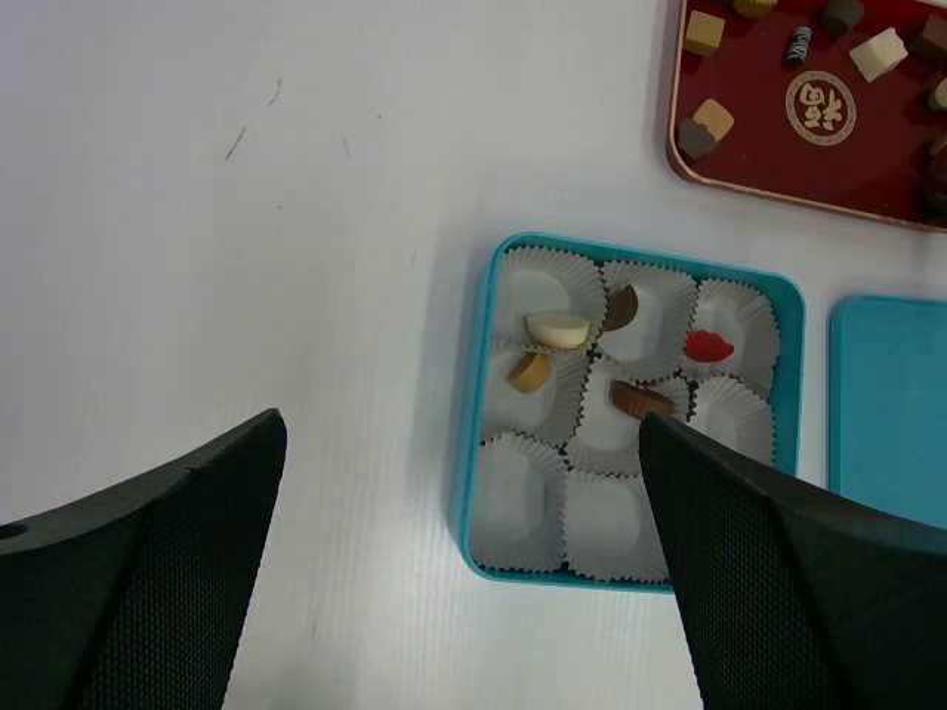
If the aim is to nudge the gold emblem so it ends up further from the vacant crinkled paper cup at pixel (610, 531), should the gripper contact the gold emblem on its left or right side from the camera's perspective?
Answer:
left
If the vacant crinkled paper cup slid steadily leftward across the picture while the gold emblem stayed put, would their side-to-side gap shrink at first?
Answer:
no
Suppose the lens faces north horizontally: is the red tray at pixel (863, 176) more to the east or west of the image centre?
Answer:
east
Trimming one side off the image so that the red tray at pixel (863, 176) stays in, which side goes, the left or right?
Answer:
left
